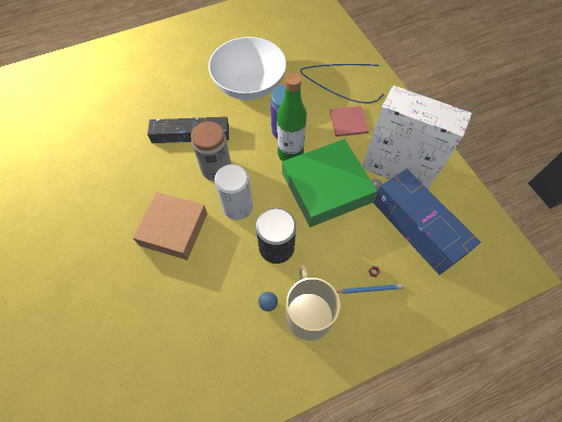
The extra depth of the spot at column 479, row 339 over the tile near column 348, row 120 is 18.3 in.
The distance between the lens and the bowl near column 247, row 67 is 40.8 in.
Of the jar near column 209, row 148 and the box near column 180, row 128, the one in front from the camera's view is the jar.
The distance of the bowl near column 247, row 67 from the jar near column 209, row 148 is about 14.5 in.
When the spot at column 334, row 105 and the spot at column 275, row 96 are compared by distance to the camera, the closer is the spot at column 275, row 96.
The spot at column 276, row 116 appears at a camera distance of 34.0 in.
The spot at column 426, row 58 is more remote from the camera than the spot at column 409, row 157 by 50.0 in.
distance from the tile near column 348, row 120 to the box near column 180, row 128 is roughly 15.8 in
